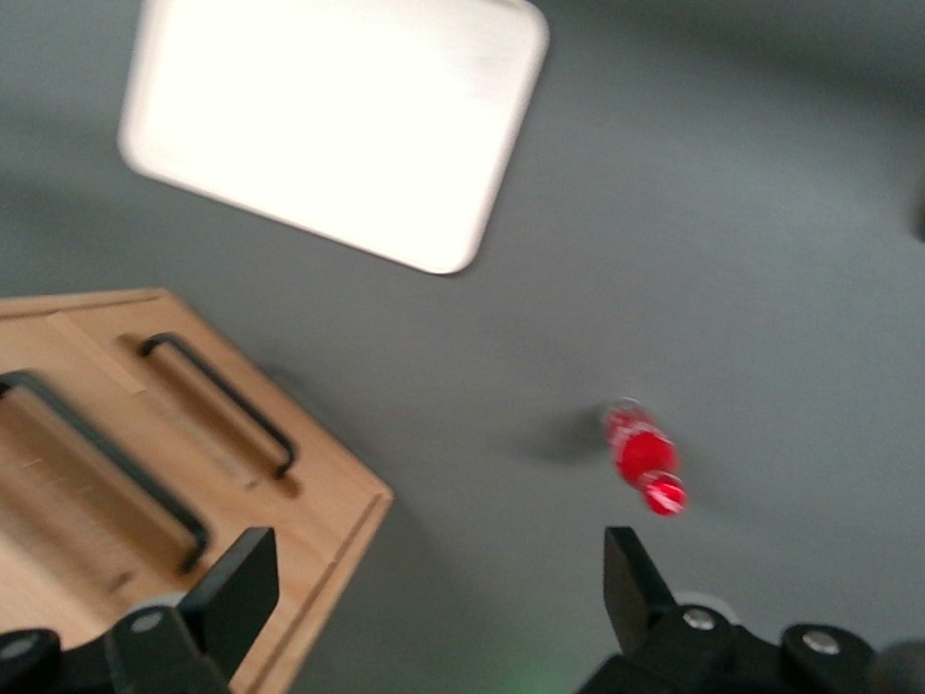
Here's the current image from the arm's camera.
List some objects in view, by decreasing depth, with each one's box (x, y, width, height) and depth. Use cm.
- white rectangular tray: [120, 0, 428, 273]; 56.1 cm
- red bottle: [604, 399, 83, 117]; 47.0 cm
- wooden drawer box: [0, 289, 392, 405]; 40.8 cm

